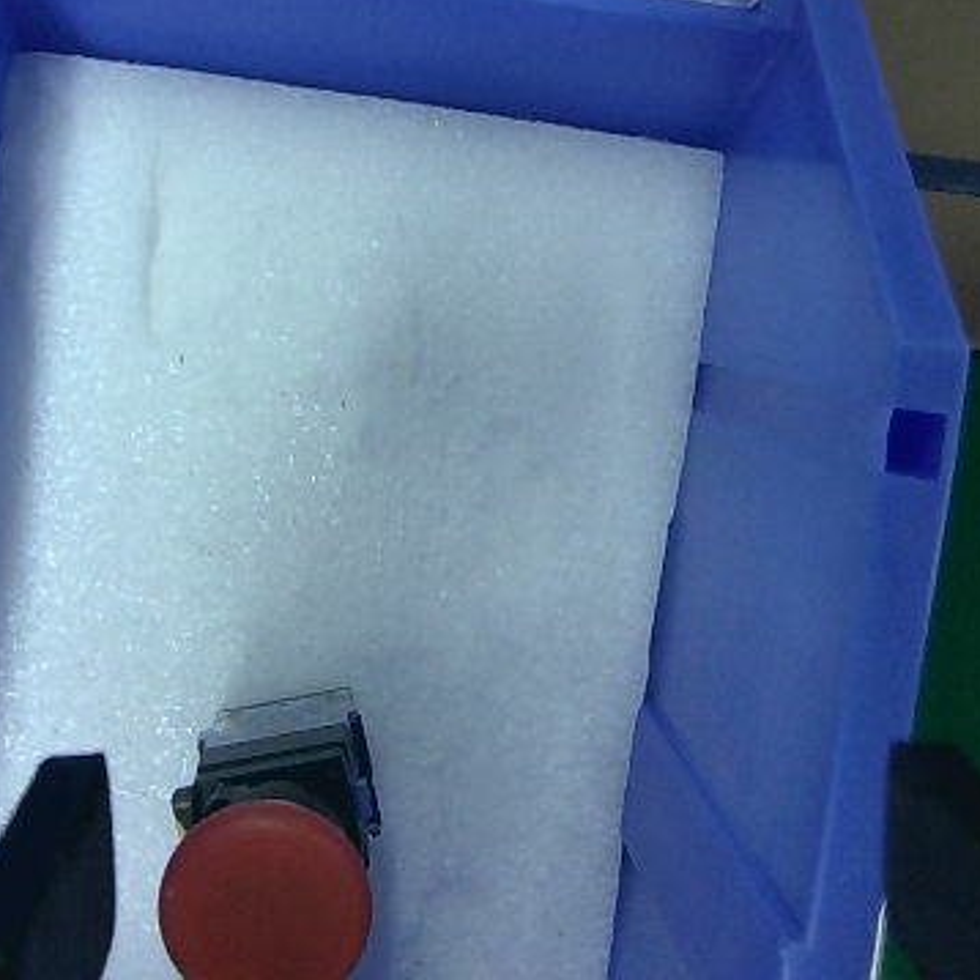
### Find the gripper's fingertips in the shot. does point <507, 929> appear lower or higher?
lower

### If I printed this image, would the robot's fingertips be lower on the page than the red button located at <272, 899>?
no

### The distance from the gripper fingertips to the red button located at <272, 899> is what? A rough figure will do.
roughly 3 inches

